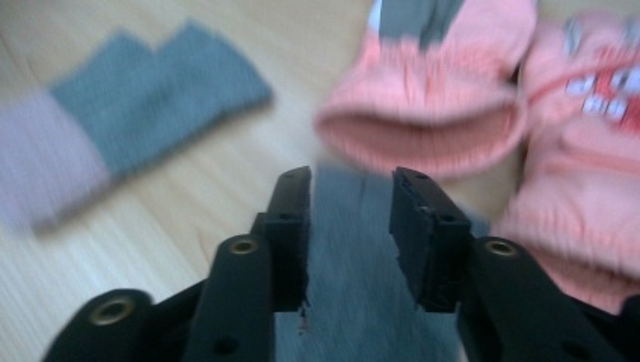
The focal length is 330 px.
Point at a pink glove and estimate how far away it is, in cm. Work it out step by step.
Position in the image: (420, 112)
Edges: (345, 76), (515, 91)
Size in pixels = √((515 − 345)² + (91 − 76)²) = 171 px
Real size ≈ 8.1 cm
Depth = focal length × real size ÷ size in pixels = 330 × 8.1 ÷ 171 = 15.6 cm
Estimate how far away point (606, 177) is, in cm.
12.7
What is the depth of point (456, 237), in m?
0.072
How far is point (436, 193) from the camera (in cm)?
8.6
